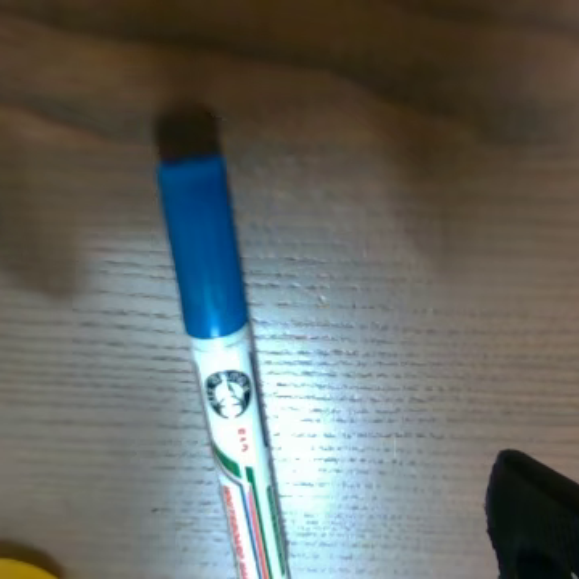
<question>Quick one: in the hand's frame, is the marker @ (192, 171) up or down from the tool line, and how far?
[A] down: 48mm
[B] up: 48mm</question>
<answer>B</answer>
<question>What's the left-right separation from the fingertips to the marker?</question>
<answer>left: 7mm</answer>
